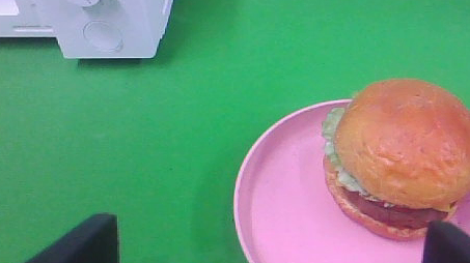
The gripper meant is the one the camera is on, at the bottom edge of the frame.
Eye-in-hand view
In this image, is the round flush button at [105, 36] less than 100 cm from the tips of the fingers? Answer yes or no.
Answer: yes
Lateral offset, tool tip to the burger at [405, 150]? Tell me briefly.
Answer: For the burger at [405, 150]: 8.7 cm right.
